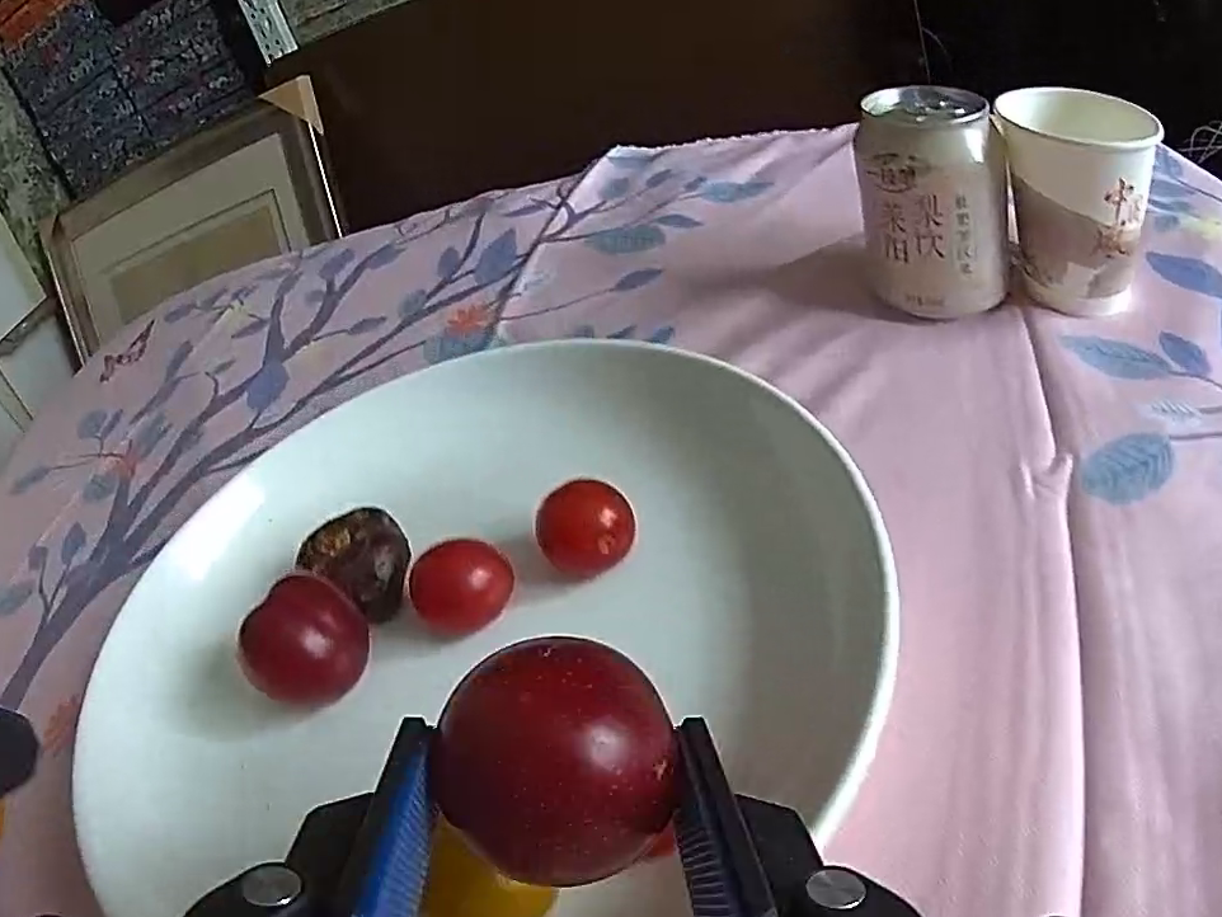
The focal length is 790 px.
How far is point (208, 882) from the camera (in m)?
0.195
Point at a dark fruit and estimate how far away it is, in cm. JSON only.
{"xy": [554, 757], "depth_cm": 10.1}
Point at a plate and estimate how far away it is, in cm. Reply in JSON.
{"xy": [752, 597], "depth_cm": 22.0}
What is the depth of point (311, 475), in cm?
30.5
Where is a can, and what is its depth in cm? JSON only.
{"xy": [929, 155], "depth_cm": 24.5}
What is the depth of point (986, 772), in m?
0.167
